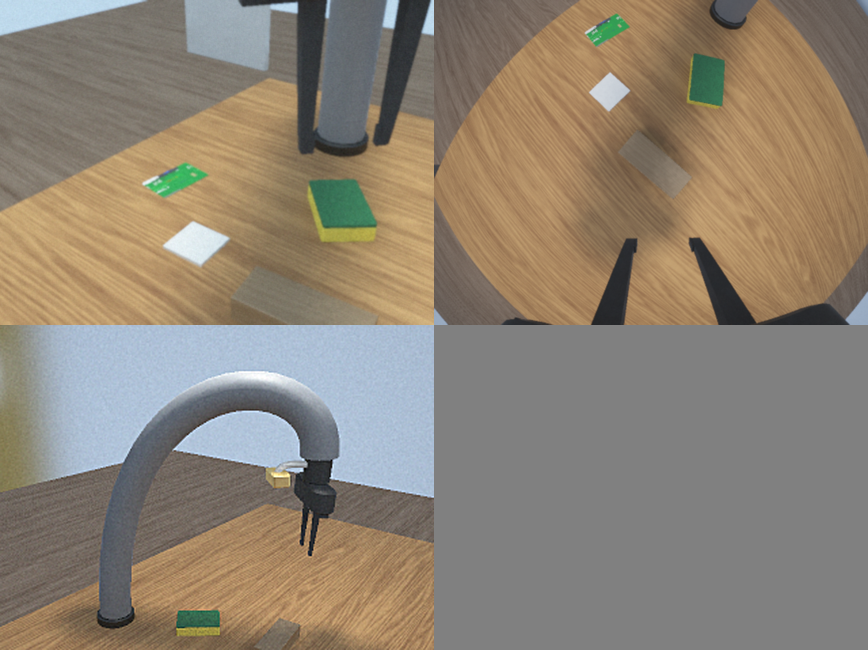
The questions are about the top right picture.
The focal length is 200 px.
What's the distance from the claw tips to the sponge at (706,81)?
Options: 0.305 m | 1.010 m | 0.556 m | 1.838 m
0.305 m
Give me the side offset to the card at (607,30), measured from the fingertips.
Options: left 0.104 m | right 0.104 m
left 0.104 m
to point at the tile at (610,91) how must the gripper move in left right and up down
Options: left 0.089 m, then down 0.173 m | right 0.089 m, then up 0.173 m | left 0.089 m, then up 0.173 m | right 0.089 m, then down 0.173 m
left 0.089 m, then up 0.173 m
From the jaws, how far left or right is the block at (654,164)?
left 0.003 m
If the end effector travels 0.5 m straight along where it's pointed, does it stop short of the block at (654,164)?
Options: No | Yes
No
